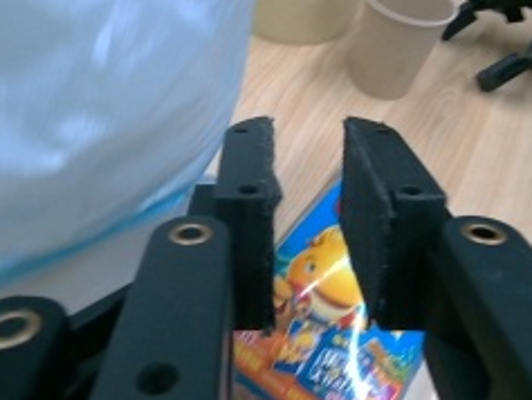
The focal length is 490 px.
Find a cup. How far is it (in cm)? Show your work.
Pixel: (380, 57)
Opposite edges: (362, 15), (428, 57)
Apparent size = sqrt((428 - 362)^2 + (57 - 15)^2) = 78 px
Actual size: about 6.2 cm
Depth = focal length * actual size / apparent size = 490 * 6.2 / 78 = 38.9 cm
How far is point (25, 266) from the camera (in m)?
0.131
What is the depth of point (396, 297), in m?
0.089
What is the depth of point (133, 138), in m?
0.116
